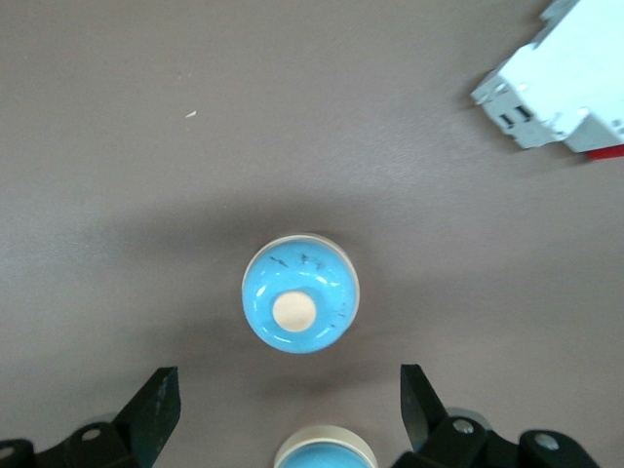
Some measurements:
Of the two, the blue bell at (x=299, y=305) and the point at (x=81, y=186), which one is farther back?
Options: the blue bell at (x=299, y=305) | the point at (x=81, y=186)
the point at (x=81, y=186)
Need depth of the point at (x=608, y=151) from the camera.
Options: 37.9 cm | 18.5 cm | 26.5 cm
18.5 cm
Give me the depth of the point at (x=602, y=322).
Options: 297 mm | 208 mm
208 mm
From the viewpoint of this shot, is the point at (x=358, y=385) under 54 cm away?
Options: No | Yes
Yes
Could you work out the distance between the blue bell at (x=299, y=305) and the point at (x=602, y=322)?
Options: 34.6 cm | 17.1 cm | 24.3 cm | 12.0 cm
17.1 cm
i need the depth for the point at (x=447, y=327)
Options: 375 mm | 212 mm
212 mm
